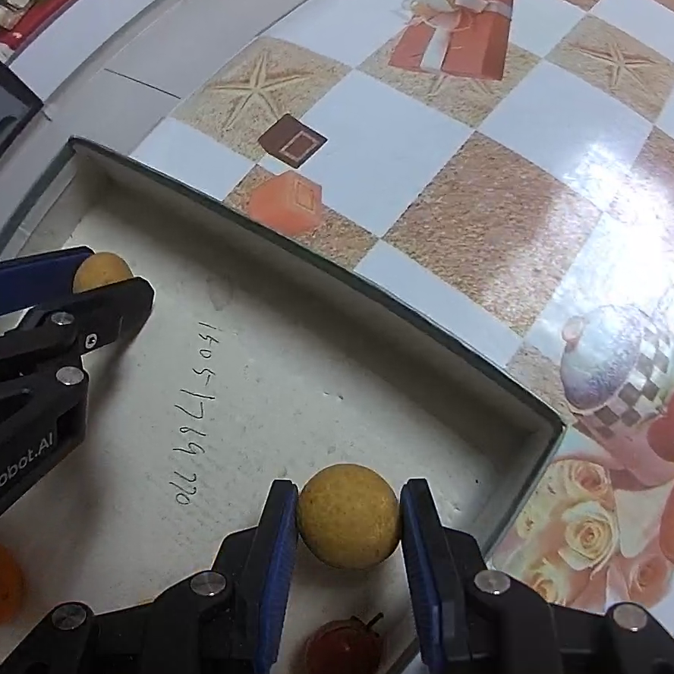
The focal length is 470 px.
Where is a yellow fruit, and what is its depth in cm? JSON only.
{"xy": [348, 515], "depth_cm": 10.5}
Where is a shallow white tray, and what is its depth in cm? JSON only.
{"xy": [322, 368], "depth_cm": 15.2}
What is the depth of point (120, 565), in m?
0.149
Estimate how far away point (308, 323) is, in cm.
15.6
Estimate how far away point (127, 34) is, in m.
1.005
